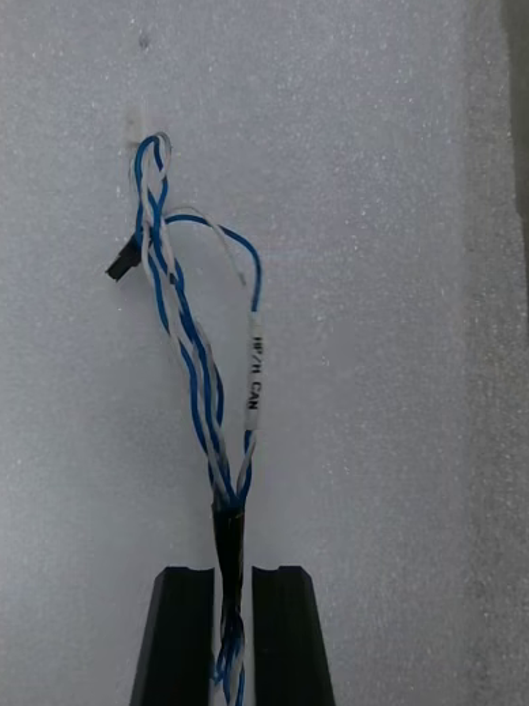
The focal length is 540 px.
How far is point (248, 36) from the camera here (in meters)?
0.108

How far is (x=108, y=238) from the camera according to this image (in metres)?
0.115

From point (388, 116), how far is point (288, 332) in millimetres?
51

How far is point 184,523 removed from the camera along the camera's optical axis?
12.9 centimetres

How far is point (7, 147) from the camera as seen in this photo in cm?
11.1

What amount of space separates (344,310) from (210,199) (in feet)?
0.126

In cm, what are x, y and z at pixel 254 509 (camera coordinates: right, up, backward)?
(-0.2, -3.7, -12.8)

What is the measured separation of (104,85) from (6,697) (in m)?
0.150

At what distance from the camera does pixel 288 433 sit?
12.5 centimetres

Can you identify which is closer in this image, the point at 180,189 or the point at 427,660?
the point at 180,189

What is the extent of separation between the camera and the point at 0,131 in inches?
4.33

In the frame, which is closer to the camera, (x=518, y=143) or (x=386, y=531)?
(x=518, y=143)

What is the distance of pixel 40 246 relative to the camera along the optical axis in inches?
4.54

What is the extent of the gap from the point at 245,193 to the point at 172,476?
6.7cm

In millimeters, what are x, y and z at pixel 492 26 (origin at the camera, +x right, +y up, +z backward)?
(47, 67, -108)

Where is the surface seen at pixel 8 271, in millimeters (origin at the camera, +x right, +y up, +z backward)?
(-57, 18, -116)

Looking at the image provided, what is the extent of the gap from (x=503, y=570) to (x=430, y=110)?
0.106m

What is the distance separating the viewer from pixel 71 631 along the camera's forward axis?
13.4 centimetres

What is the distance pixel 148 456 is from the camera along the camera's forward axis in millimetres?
126

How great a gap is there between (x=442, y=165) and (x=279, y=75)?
39 millimetres
